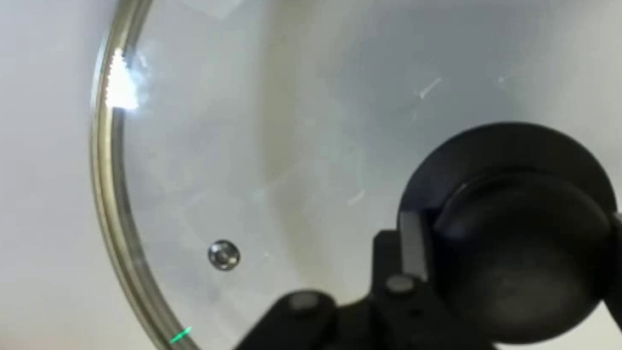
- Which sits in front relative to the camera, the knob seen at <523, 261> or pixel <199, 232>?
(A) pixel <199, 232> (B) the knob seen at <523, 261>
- B
